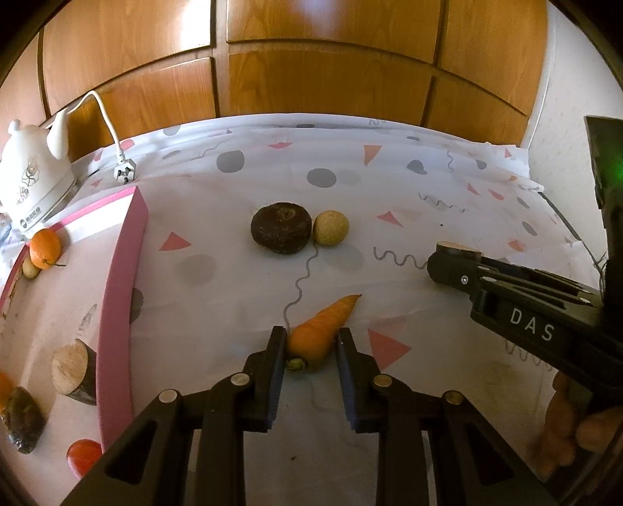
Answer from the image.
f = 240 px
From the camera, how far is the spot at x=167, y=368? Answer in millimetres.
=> 101 millimetres.
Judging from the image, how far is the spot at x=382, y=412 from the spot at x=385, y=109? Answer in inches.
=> 18.0 inches.
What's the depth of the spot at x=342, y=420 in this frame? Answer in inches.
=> 3.7 inches.
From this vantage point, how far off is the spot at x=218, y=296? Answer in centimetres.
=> 13.5 centimetres.
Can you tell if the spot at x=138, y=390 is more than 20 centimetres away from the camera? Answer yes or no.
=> No.
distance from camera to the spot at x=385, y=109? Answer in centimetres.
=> 34.7 centimetres.
